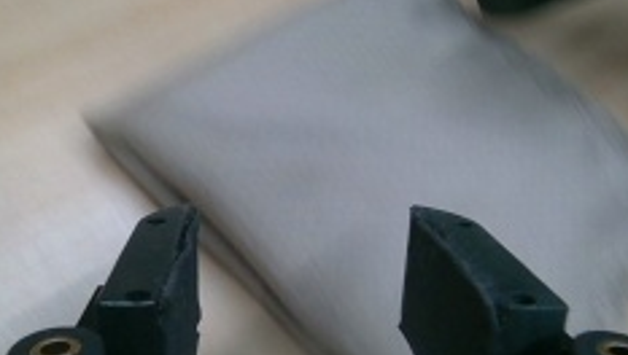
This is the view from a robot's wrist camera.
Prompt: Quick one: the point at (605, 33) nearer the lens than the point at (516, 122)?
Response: no

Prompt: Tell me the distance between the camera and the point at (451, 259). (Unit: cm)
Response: 8.0 centimetres, roughly.

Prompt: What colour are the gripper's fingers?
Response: Black

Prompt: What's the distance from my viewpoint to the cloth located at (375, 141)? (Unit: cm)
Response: Estimated at 16.9 centimetres.

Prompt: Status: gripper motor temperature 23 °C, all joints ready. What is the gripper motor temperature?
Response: The gripper motor temperature is 23 °C.

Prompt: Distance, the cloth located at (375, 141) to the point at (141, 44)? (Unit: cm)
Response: I get 7.2 centimetres.

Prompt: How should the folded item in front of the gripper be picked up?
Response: Pinch all its layers together at an edge and lift gently

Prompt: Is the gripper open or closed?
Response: Open

